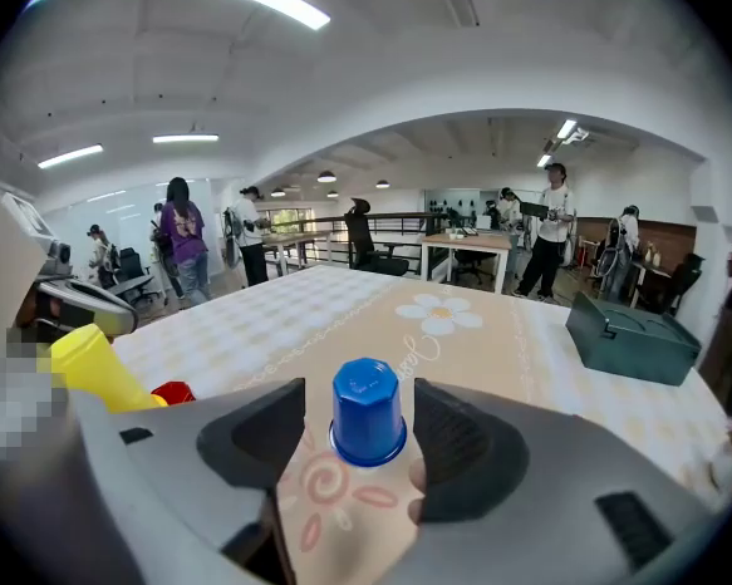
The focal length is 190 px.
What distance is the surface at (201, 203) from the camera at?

307.8 centimetres

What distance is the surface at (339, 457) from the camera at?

13.5 centimetres

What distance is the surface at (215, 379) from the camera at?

21.1 centimetres

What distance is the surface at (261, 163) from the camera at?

336.2 centimetres

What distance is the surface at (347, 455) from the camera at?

13.1 centimetres

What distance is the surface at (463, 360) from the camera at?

24.2 centimetres

